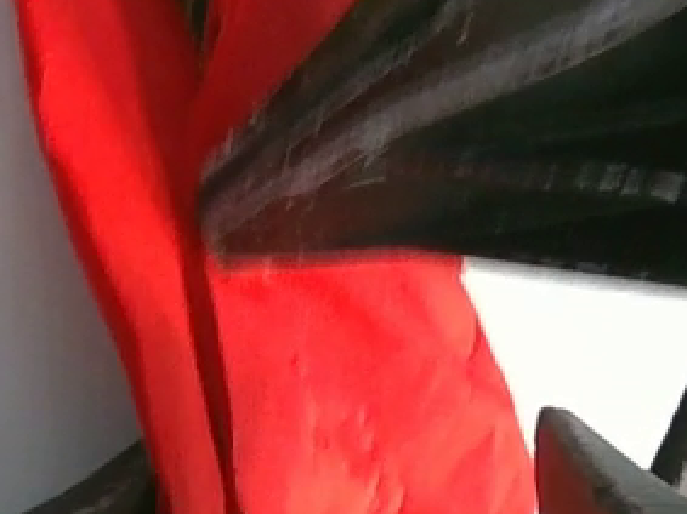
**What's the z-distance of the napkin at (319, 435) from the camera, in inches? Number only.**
6.5

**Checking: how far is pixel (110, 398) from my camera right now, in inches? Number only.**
5.5

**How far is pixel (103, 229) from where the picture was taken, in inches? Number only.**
5.1

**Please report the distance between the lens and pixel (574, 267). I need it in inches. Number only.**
5.6

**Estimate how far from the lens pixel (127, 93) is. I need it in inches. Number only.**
5.2

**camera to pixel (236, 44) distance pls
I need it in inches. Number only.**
5.8

